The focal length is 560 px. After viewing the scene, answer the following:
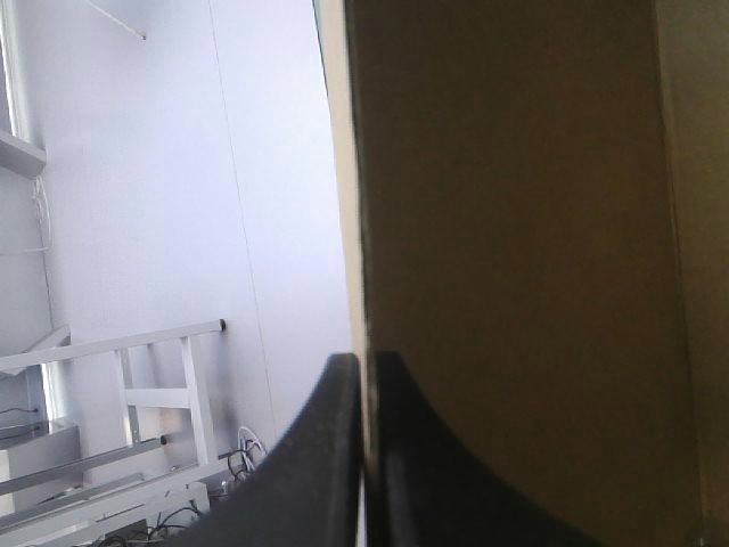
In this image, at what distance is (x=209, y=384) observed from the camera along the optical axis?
8.567ft

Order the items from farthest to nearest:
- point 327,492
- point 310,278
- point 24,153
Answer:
point 24,153 > point 310,278 > point 327,492

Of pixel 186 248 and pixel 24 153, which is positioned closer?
pixel 186 248

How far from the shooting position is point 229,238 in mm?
2359

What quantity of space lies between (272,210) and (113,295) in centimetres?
193.4

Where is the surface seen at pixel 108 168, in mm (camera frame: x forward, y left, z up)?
(3441, 1521, 471)

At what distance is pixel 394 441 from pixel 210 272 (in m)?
2.53

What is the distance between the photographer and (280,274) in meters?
2.08

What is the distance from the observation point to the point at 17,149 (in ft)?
14.57

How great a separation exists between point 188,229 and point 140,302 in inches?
31.22

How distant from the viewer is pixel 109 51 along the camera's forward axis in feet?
10.73

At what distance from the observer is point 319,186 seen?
1865 millimetres

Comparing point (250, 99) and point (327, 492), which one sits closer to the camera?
point (327, 492)

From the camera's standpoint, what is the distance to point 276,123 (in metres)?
2.04

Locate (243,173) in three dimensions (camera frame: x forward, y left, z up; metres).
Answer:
(2.238, 0.462, 0.286)

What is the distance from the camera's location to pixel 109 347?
2448mm

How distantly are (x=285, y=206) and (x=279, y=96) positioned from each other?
1.287ft

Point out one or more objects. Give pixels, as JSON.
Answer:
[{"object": "box", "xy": [512, 228]}]
